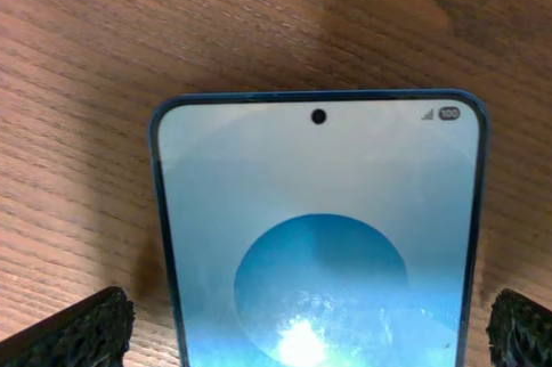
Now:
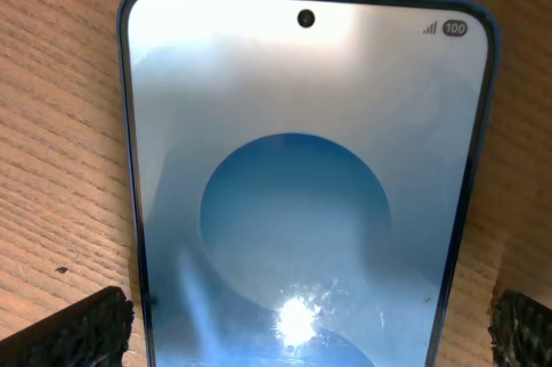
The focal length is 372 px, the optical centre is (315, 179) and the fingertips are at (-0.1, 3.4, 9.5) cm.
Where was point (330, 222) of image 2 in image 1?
[352, 285]
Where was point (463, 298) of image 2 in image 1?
[477, 335]
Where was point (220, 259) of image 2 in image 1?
[255, 329]
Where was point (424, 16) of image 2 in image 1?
[422, 106]
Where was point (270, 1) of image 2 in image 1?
[286, 105]
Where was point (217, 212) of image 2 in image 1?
[249, 287]
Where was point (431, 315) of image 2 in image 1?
[452, 358]
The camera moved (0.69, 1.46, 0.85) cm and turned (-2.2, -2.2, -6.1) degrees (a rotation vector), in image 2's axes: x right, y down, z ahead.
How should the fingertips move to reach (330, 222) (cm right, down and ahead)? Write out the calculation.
In image 1: (352, 285)
Lens distortion: small
Corrected for the turn = (352, 285) rotated by (2.2, 2.2, 6.1) degrees = (355, 274)
Parallax in y = 274 - 222 = 52 px
Pixels from centre = 274 - 179 = 95 px
Depth = (focal length · move down - pixels from centre · move ahead) / parallax = (372 · 1.46 - 95 · 0.85) / 52 = (543.12 - 80.75) / 52 = 462.37 / 52 = 8.9 cm
Right of the camera = (x - centre x) · depth / focal length = (330 - 315) · 8.9 / 372 = 0.4 cm
Down from the camera = (y - centre y) · depth / focal length = (222 - 179) · 8.9 / 372 = 1.0 cm
Offset = (right, down, depth) - fingertips = (0.4, 1.0, 8.9) - (-0.1, 3.4, 9.5) = (0.5, -2.4, -0.6) cm
Between the fingers? no
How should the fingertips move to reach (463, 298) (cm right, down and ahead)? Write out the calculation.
In image 1: (477, 335)
Lens distortion: small
Corrected for the turn = (477, 335) rotated by (2.2, 2.2, 6.1) degrees = (475, 338)
Parallax in y = 338 - 298 = 40 px
Pixels from centre = 338 - 179 = 159 px
Depth = (focal length · move down - pixels from centre · move ahead) / parallax = (372 · 1.46 - 159 · 0.85) / 40 = (543.12 - 135.15) / 40 = 407.97 / 40 = 10.2 cm
Right of the camera = (x - centre x) · depth / focal length = (463 - 315) · 10.2 / 372 = 4.1 cm
Down from the camera = (y - centre y) · depth / focal length = (298 - 179) · 10.2 / 372 = 3.3 cm
Offset = (right, down, depth) - fingertips = (4.1, 3.3, 10.2) - (-0.1, 3.4, 9.5) = (4.2, -0.1, 0.7) cm
Between the fingers? maybe
